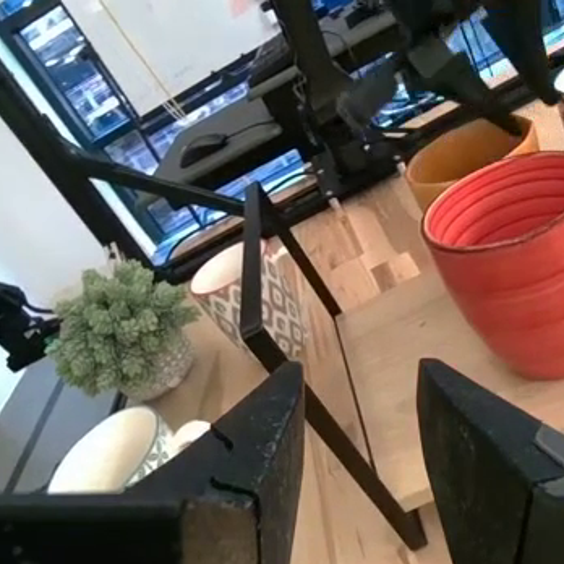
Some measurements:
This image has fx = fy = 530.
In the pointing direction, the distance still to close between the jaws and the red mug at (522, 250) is 13.1cm.
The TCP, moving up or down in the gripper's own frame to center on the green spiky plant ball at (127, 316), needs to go 14.6cm down.
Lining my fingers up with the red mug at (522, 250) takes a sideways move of 8.4cm right.
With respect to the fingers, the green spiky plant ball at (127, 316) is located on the left.
